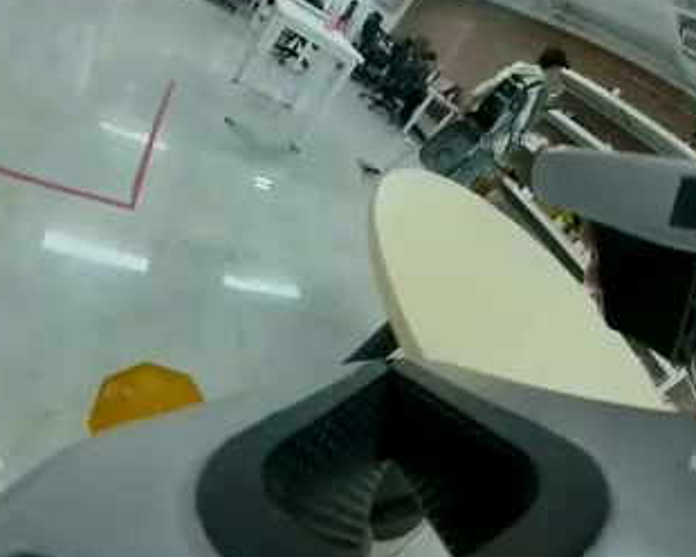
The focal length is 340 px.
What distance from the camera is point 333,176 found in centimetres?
231.0

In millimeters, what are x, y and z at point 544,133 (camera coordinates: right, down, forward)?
(2374, -1687, 3418)

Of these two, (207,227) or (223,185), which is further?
(223,185)

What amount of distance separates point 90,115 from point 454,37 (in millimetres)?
5802

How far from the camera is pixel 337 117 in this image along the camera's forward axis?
3307 millimetres

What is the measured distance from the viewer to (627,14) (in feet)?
7.429

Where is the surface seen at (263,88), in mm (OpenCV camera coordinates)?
(-787, -1660, 2681)

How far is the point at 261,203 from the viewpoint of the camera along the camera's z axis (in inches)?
65.02

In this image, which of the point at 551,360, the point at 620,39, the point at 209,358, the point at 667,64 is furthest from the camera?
the point at 620,39

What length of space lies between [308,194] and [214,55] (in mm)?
1864

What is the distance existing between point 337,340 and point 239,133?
1421 millimetres

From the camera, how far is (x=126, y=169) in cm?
124.3

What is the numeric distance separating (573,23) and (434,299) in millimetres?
5103

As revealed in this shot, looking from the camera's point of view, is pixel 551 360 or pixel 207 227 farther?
pixel 207 227

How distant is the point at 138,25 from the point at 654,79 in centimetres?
509.3

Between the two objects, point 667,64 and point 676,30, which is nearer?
point 676,30

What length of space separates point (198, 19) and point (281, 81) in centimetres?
135.0

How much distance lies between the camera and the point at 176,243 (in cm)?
119.8

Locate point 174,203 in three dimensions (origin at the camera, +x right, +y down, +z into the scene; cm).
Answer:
(-72.1, -28.7, 130.3)

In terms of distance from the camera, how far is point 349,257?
179.0 cm

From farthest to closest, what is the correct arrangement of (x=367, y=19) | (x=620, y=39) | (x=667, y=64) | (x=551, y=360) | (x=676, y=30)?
1. (x=367, y=19)
2. (x=620, y=39)
3. (x=667, y=64)
4. (x=676, y=30)
5. (x=551, y=360)

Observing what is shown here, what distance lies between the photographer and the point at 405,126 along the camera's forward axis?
457.6cm

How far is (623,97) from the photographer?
2684 millimetres
